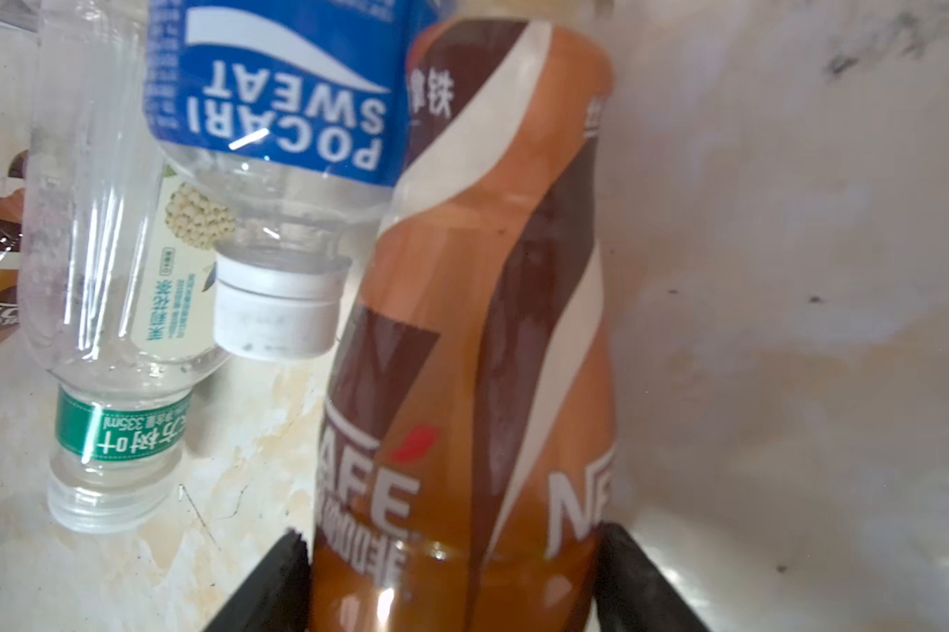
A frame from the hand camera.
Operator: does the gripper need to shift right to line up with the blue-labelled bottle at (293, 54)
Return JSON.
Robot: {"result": false}
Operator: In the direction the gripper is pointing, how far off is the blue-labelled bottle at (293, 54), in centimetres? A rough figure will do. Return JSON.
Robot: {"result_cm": 3}
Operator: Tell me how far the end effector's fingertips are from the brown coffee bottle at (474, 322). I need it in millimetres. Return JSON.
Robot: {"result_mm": 51}
